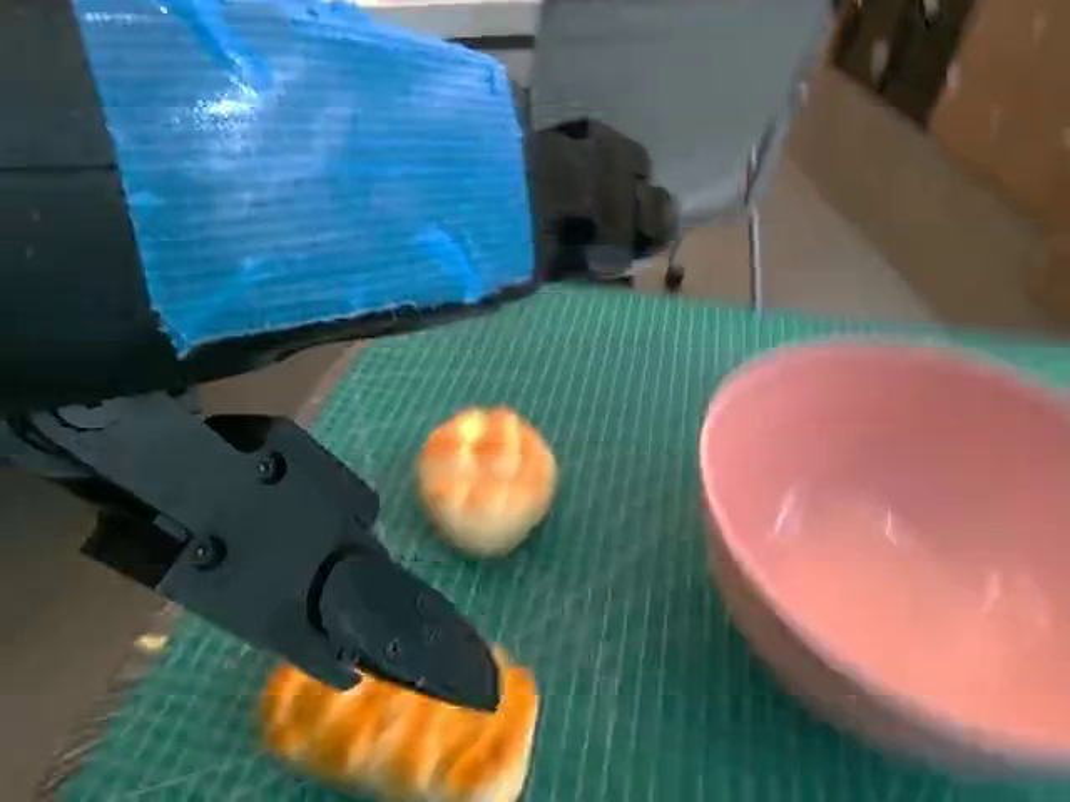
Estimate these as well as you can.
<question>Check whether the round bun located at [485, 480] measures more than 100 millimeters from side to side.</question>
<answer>No.</answer>
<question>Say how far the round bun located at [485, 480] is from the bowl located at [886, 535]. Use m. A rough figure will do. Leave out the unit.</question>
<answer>0.21</answer>
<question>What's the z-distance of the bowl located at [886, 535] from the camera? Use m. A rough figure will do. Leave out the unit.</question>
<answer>0.34</answer>
